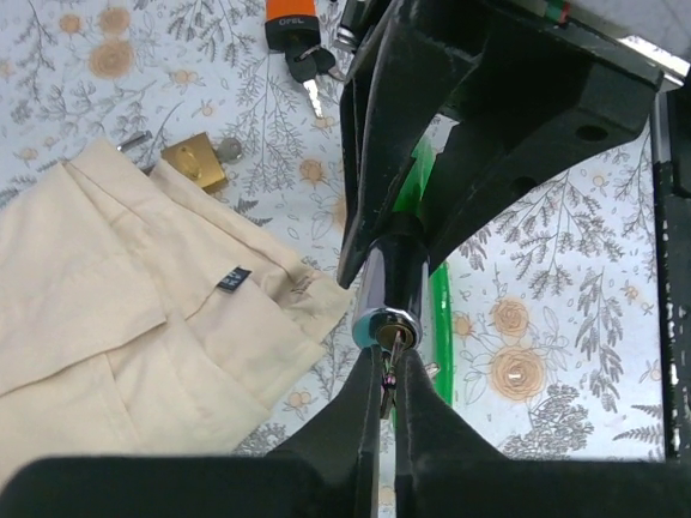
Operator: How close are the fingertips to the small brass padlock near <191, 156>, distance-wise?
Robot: 32.9 centimetres
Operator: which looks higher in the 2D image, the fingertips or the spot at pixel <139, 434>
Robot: the fingertips
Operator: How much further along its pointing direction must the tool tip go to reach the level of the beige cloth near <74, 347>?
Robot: 9.6 centimetres
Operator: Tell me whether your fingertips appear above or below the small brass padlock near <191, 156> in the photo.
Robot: below
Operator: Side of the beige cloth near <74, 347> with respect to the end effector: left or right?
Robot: left
